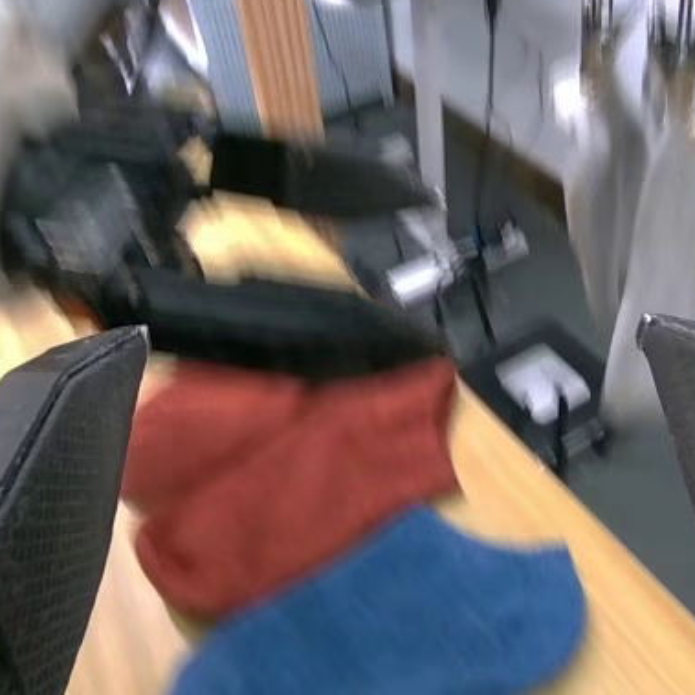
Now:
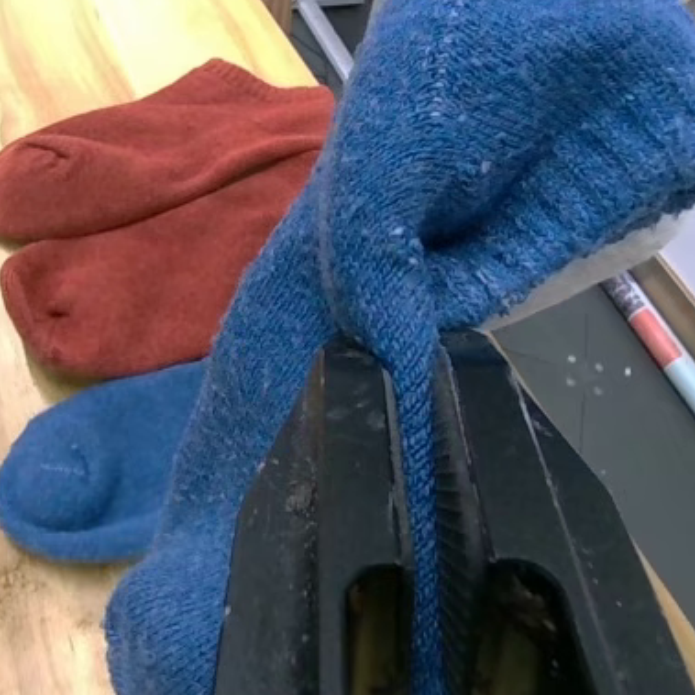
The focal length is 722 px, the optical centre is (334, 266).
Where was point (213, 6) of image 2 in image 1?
[268, 243]
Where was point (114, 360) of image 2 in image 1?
[237, 594]
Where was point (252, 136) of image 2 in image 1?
hidden
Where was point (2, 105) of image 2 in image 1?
hidden
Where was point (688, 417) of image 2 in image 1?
out of view
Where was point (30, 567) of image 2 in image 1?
out of view
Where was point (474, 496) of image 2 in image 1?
on the gripper
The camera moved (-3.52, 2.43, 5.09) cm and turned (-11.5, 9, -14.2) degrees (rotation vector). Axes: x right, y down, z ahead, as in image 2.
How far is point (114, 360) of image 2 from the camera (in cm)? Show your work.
In image 1: (237, 594)
Lens distortion: small
Without the rotation = (237, 594) rotated by (11.5, -9, 14.2) degrees = (70, 396)
Parallax in x = 70 - 114 = -44 px
Pixels from centre = 70 - 334 = -264 px
Depth = (focal length × move right - pixels from centre × move ahead) / parallax = (722 × (-3.52) - (-264) × 5.09) / (-44) = (-2541.44 - (-1343.76)) / (-44) = -1197.68 / (-44) = 27.2 cm
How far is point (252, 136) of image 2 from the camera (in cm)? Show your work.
In image 1: hidden, so can't triangulate
Depth ≈ 38.0 cm
